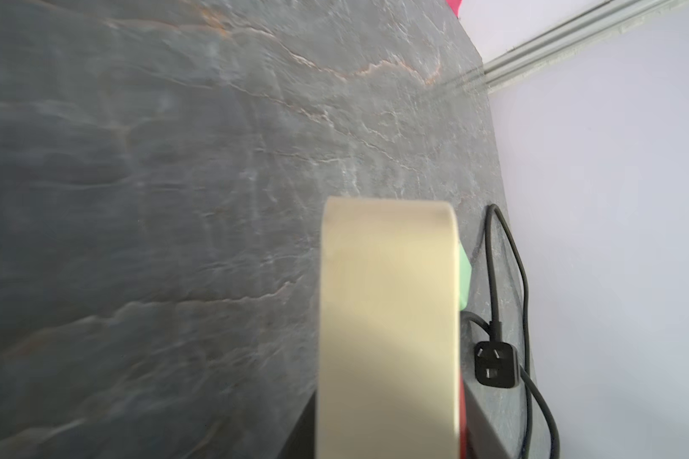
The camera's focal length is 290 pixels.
> gripper aperture needed for the plug?
Approximately 3.4 centimetres.
> Compute the depth of the plug in camera coordinates.
Approximately 24.4 centimetres.
